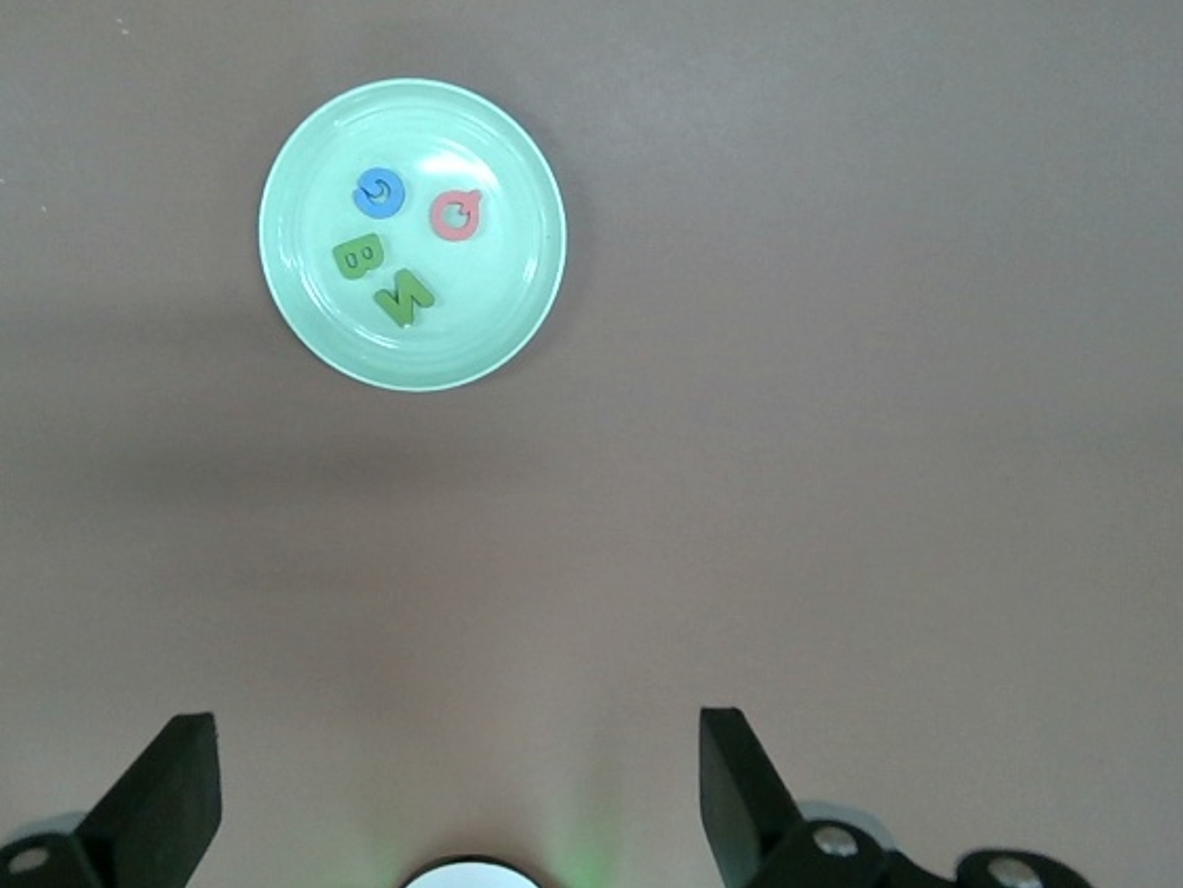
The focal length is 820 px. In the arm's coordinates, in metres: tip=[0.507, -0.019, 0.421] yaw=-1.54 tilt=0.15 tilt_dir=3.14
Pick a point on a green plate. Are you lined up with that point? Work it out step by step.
Green plate: pixel (509, 321)
Going straight down, the gripper lands at: (493, 357)
Gap right in the picture ≈ 0.012 m
Gap up in the picture ≈ 0.023 m
Picture right, in the arm's axes = (cos(yaw), sin(yaw)) = (cos(-1.54), sin(-1.54)) = (0.031, -1.000)
Picture up, in the arm's axes = (-sin(yaw), cos(yaw)) = (1.000, 0.031)
Move = gap right * picture right + gap up * picture up = 0.012 * (0.031, -1.000) + 0.023 * (1.000, 0.031) = (0.023, -0.011) m
Target = tip + move = (0.507, -0.019) + (0.023, -0.011) = (0.530, -0.030) m
Length of the move = sqrt(0.023^2 + (-0.011)^2) = 0.025 m
Lined up (within 0.02 m)? 0.025 >= 0.02, so no
